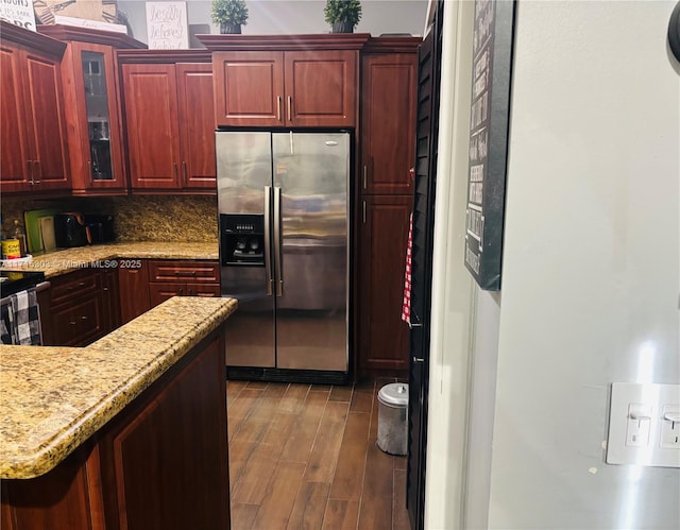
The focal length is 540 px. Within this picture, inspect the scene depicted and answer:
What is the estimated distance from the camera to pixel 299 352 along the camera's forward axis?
3732mm

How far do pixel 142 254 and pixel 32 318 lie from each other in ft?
3.18

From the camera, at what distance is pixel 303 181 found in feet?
11.3

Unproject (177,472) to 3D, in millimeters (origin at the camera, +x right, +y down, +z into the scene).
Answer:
(-439, 561, 1452)

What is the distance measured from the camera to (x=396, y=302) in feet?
12.3

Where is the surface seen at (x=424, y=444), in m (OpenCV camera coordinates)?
(0.29, 0.61, 1.83)

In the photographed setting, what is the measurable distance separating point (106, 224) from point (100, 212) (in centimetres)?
17

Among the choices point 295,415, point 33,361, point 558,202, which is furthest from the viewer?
point 295,415

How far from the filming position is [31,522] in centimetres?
107

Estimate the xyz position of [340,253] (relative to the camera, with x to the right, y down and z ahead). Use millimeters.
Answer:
(4, -77, 3547)

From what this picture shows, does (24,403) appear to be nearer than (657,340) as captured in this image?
No

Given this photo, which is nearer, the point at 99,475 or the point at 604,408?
the point at 604,408

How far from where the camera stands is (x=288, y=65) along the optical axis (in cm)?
347

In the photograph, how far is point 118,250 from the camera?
393 centimetres

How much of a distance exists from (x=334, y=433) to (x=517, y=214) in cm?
256

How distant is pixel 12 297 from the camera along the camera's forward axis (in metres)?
2.80

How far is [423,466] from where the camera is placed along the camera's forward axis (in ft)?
6.03

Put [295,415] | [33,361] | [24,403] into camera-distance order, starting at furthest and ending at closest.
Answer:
[295,415] > [33,361] > [24,403]

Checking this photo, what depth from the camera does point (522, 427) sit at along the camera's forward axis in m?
0.84

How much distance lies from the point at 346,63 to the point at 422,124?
170cm

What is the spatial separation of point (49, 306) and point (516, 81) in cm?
319

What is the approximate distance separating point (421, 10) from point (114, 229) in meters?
2.95
